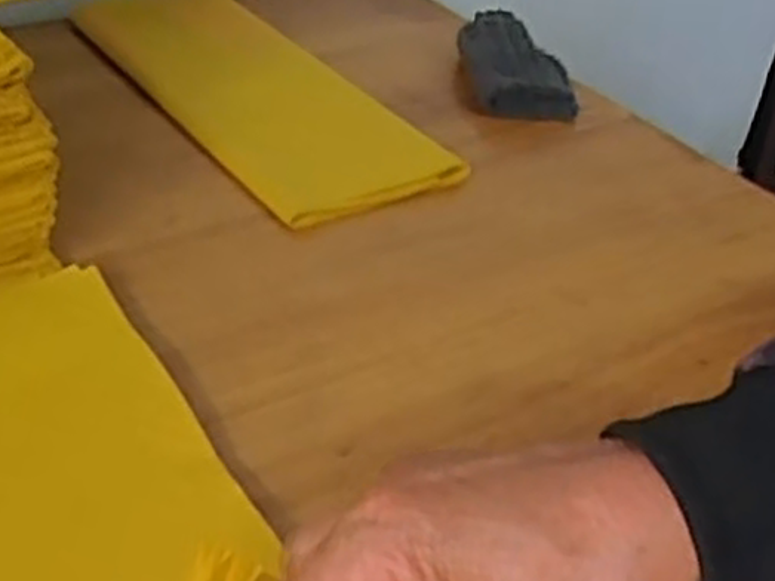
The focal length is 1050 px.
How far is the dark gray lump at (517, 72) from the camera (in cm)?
71.2
